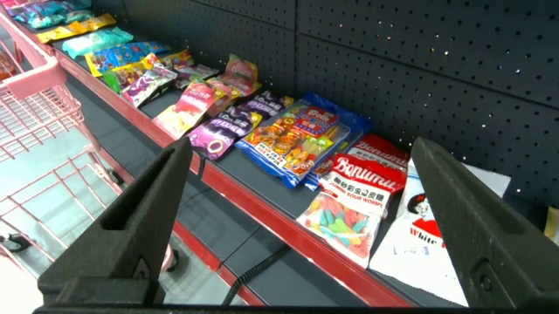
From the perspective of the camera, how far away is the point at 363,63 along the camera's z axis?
1.846ft

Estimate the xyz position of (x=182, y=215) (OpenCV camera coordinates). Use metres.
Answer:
(-0.324, 0.195, 0.964)

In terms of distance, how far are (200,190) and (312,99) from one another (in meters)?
0.56

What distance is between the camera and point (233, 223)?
92.3cm

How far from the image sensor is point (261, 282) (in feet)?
2.63

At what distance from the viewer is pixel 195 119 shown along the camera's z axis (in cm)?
65.4

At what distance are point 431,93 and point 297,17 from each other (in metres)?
0.31

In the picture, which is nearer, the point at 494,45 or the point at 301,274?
the point at 494,45

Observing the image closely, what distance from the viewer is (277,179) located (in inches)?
20.86

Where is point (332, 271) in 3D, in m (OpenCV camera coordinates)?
(0.081, 0.172, 0.434)

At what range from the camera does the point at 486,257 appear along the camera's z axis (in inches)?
3.18

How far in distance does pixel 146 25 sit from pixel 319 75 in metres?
0.77

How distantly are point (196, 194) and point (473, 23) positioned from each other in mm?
887

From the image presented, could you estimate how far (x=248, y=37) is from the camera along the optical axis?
2.413 feet

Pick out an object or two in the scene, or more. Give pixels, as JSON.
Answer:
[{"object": "pink cart", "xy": [39, 98]}]

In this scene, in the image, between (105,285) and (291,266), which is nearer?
(105,285)

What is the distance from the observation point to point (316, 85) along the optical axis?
26.52 inches
